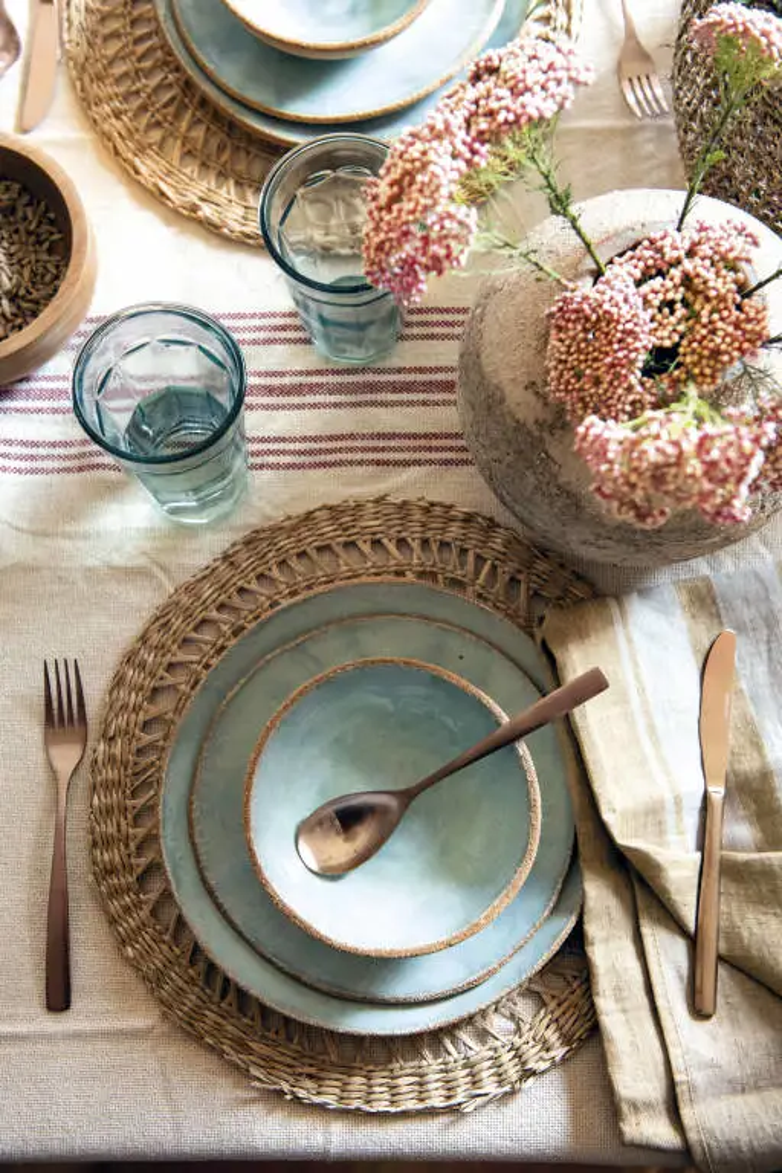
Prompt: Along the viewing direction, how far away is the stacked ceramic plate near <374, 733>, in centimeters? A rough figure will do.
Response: 100 cm

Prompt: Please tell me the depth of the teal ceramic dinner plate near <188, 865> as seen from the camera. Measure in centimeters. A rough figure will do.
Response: 98 cm

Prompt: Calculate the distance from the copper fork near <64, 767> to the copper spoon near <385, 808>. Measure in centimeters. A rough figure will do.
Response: 21 cm

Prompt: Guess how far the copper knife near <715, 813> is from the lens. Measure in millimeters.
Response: 970 mm

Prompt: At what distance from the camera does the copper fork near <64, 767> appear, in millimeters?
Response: 1027 mm

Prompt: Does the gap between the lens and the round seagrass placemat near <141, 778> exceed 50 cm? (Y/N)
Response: Y

